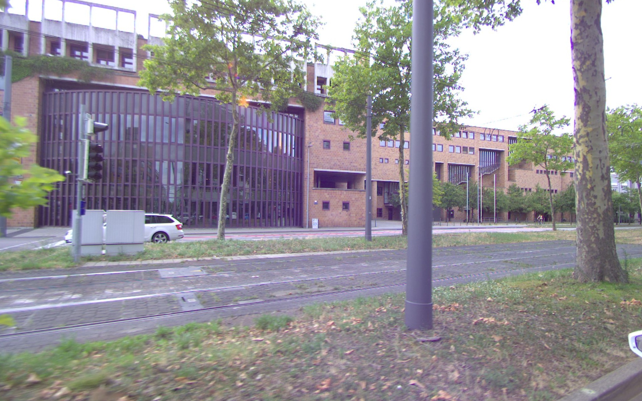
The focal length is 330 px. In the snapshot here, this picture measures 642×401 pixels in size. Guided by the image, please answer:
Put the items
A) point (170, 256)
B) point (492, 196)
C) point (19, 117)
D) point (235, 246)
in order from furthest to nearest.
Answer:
point (492, 196)
point (235, 246)
point (170, 256)
point (19, 117)

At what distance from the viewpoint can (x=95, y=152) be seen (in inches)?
393

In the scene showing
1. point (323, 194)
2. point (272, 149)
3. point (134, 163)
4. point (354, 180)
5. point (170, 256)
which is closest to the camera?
point (170, 256)

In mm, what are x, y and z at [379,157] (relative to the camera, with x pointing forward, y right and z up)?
(70219, 12311, 8750)

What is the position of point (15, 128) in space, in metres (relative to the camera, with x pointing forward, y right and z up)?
(2.65, -2.42, 0.55)

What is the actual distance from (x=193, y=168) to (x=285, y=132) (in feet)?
35.3

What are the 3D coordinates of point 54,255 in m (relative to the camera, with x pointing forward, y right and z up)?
(10.05, -8.04, -1.59)

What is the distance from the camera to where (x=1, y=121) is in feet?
8.36

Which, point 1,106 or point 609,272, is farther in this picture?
point 609,272

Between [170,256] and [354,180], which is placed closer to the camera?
[170,256]

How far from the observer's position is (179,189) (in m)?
33.9

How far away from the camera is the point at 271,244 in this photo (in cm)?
1355

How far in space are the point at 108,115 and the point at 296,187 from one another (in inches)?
723

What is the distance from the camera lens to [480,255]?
1181cm

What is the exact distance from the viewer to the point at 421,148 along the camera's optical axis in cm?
393

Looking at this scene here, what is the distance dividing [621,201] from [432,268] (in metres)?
73.8

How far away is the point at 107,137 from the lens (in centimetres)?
2884

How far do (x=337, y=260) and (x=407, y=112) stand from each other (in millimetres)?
7184

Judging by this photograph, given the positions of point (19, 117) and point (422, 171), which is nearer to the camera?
point (19, 117)

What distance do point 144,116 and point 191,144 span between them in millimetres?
4402

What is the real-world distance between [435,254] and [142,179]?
85.9 feet

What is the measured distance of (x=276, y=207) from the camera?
113ft

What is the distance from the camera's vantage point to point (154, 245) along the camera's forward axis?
1220 centimetres
